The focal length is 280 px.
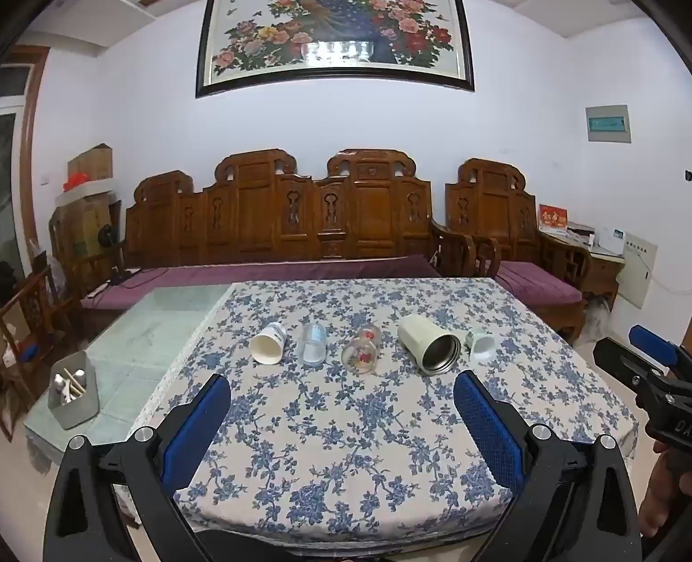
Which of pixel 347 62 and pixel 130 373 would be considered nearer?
pixel 130 373

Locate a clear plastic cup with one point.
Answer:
(312, 344)

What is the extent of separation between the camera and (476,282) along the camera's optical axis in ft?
3.15

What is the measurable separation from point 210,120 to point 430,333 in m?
1.82

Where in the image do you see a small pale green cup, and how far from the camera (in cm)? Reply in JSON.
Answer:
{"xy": [481, 344], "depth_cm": 54.2}

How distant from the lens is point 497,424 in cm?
7.4

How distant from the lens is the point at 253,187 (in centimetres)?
155.2

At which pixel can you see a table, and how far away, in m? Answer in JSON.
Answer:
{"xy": [297, 462], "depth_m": 0.327}

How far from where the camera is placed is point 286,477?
0.990ft

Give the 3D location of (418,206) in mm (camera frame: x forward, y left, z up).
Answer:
(1584, -436, 450)

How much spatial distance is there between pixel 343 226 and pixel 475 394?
1548 mm

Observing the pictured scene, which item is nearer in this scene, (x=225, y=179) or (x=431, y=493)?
(x=431, y=493)

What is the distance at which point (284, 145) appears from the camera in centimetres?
152.0

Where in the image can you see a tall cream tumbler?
(429,344)

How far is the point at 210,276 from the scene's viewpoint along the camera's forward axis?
4.547ft

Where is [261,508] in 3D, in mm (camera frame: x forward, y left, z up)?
(250, 107, -286)

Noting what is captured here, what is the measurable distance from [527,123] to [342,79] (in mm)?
1311

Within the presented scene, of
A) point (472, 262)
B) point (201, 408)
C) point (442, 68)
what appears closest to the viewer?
point (201, 408)

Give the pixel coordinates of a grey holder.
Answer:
[72,391]

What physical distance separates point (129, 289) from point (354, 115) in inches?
65.08

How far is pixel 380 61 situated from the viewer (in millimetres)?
1323

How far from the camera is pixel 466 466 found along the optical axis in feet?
1.00

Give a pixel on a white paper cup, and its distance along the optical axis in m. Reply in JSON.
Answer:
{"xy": [268, 342], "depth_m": 0.533}
